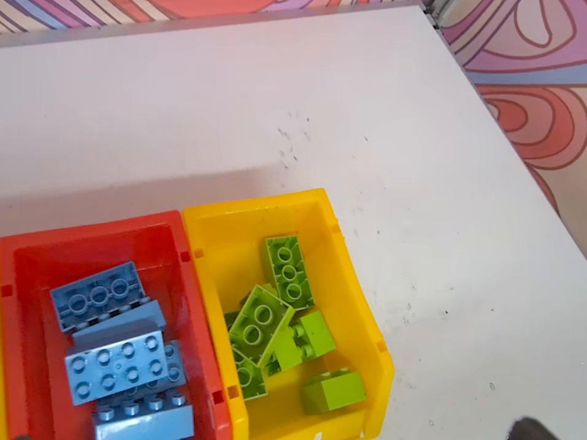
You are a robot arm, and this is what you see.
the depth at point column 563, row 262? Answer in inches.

about 20.5 in

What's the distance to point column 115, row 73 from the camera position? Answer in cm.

about 41.8 cm

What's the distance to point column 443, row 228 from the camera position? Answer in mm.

about 481 mm

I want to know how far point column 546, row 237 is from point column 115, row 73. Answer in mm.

about 520 mm

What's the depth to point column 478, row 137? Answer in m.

about 0.564 m

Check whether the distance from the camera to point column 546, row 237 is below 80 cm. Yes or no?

yes

